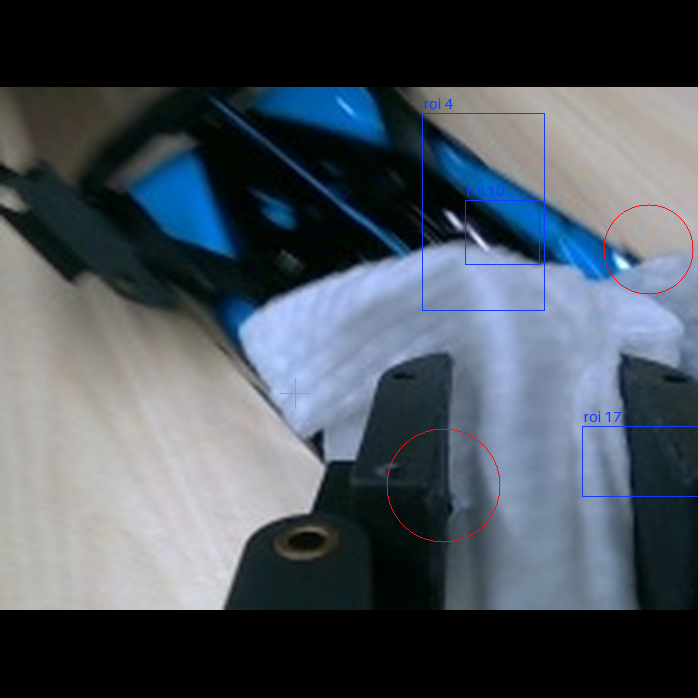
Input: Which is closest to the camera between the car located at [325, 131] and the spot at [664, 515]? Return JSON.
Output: {"estimate": "spot at [664, 515]"}
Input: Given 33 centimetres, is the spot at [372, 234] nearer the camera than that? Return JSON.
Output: {"estimate": true}
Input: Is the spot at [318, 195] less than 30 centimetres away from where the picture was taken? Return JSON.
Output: {"estimate": true}
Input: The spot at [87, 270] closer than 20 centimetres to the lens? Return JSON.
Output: {"estimate": true}
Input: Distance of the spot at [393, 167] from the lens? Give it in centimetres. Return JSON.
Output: {"estimate_cm": 15.7}
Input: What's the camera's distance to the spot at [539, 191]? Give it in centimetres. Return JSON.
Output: {"estimate_cm": 17.8}
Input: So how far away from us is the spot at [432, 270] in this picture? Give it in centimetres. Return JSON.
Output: {"estimate_cm": 11.2}
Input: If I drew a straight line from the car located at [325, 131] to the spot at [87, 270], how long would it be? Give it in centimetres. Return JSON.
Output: {"estimate_cm": 5.7}
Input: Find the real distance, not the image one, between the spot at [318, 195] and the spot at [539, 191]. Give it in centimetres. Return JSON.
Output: {"estimate_cm": 5.4}
